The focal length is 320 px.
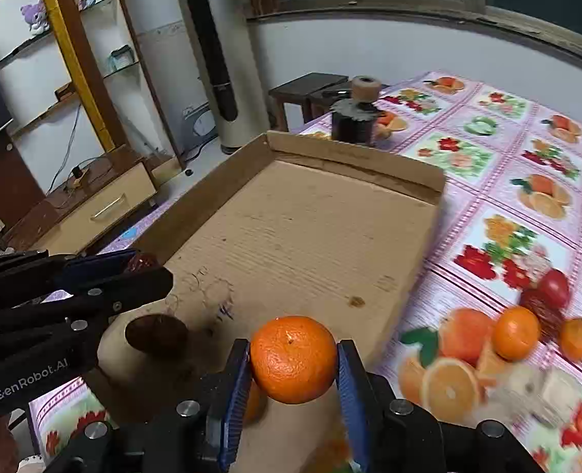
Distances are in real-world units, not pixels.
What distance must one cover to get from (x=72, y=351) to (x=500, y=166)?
16.99 inches

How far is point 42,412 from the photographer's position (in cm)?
17.4

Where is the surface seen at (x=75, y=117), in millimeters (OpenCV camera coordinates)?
(-1303, -765, 1508)

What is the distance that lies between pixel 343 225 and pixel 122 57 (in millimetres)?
1882

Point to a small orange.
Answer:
(254, 402)

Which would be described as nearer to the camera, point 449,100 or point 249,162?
point 249,162

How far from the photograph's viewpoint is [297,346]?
0.104m

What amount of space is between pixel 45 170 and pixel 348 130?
2.013 meters

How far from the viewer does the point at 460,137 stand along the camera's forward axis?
0.378 metres

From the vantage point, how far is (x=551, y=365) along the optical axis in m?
0.153

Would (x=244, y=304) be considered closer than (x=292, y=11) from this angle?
Yes

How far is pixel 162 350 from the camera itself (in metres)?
0.192

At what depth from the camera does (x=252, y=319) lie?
21.9 centimetres

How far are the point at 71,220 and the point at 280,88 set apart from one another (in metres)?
1.300

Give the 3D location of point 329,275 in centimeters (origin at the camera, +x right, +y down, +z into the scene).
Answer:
(2.9, 3.0, 23.9)

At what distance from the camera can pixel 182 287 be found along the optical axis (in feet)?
0.817

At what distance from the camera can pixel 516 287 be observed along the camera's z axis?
0.205 meters

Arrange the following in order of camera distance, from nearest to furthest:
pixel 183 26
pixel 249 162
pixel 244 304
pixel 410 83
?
pixel 244 304 → pixel 249 162 → pixel 410 83 → pixel 183 26
